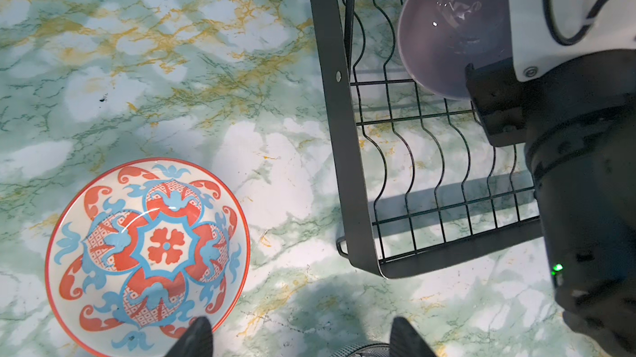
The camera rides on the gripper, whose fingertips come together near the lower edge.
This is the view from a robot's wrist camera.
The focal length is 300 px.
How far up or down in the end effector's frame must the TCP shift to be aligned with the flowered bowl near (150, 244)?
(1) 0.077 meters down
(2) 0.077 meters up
1
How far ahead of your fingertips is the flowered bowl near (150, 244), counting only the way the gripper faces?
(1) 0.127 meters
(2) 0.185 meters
1
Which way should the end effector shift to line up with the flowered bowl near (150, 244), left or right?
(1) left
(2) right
1
